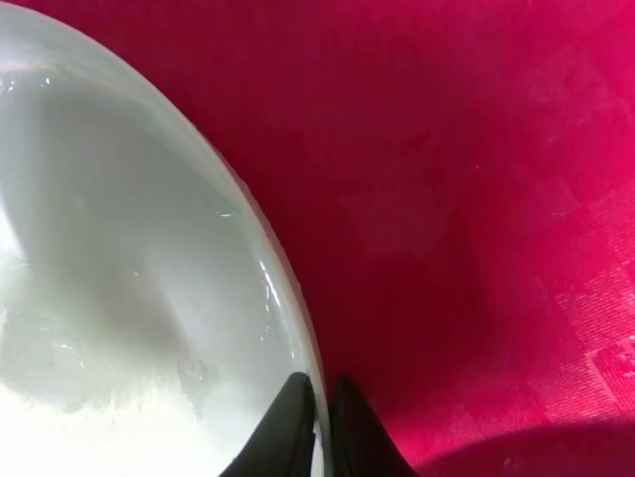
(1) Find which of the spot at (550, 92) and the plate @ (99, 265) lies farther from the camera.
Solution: plate @ (99, 265)
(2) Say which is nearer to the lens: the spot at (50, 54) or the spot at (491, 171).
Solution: spot at (491, 171)
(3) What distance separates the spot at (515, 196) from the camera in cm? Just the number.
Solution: 7.8
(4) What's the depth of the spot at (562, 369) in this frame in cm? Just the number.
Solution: 8.0
